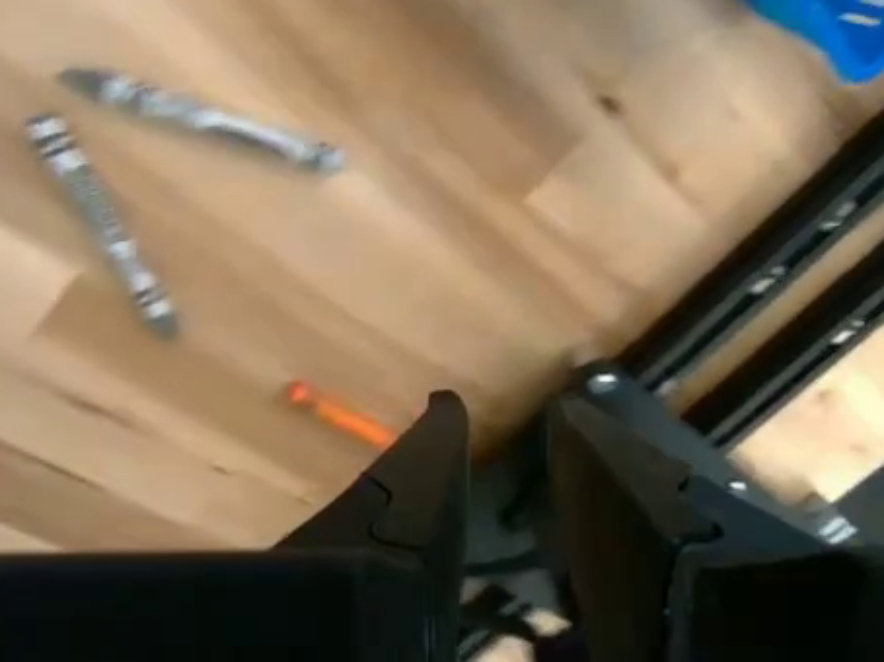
<question>Quick one: fingertip distance to the grey-blue crayon located at [51, 139]?
Options: 44 mm | 193 mm | 92 mm</question>
<answer>193 mm</answer>
<question>Quick one: fingertip distance to the blue basket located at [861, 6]?
Options: 189 mm | 464 mm | 296 mm</question>
<answer>189 mm</answer>
